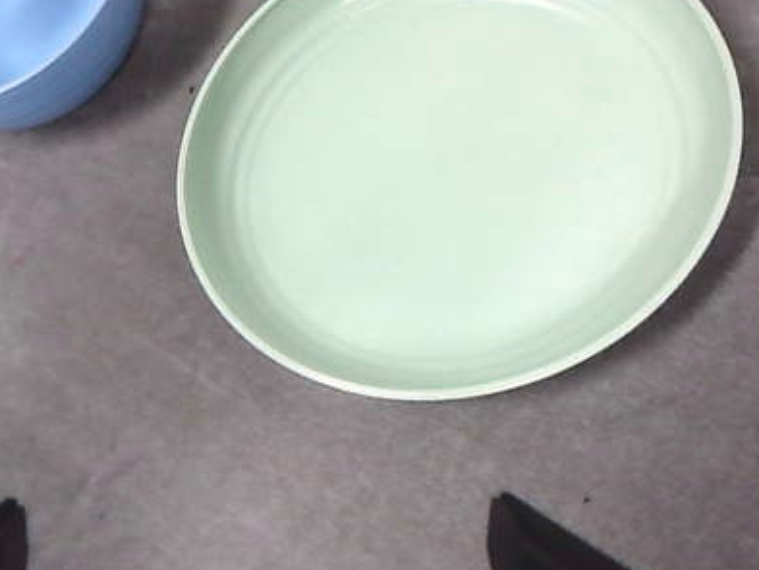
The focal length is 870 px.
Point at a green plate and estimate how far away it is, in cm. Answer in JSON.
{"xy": [458, 165], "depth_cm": 33.5}
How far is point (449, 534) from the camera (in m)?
0.29
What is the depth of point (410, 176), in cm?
33.9
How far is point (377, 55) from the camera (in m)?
0.36
